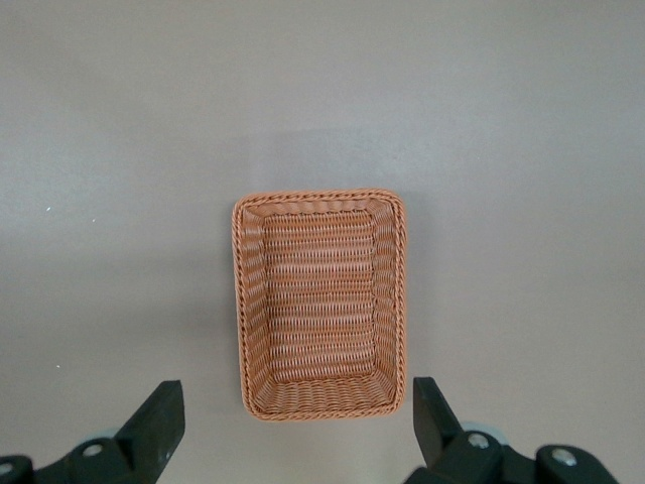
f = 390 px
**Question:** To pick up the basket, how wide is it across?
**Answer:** roughly 24.0 cm

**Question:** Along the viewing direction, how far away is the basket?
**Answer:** roughly 60.7 cm

